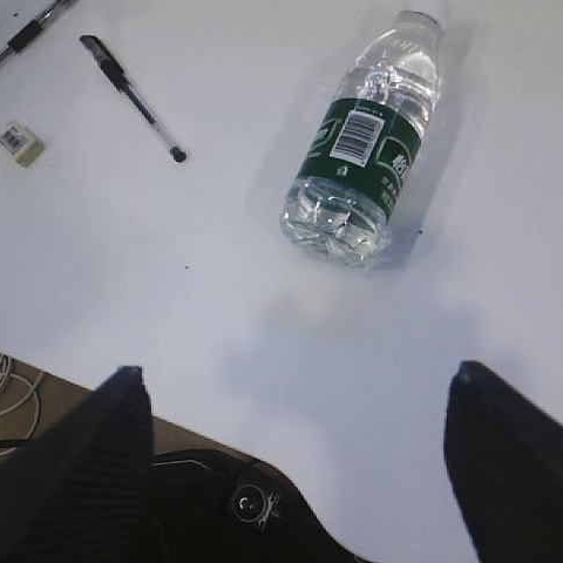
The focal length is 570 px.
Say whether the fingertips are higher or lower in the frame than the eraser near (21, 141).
Lower.
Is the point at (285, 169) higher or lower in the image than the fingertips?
Higher.
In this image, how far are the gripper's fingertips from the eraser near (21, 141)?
Roughly 39.5 cm.
